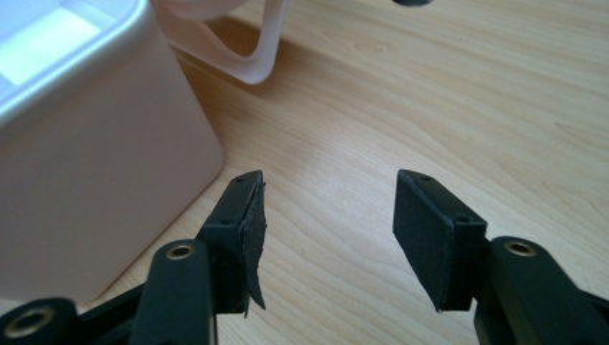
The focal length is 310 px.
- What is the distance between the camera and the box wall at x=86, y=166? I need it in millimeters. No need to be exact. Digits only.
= 149
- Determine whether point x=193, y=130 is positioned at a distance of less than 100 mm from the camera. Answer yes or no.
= No
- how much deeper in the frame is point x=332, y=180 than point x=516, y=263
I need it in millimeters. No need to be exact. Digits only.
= 170
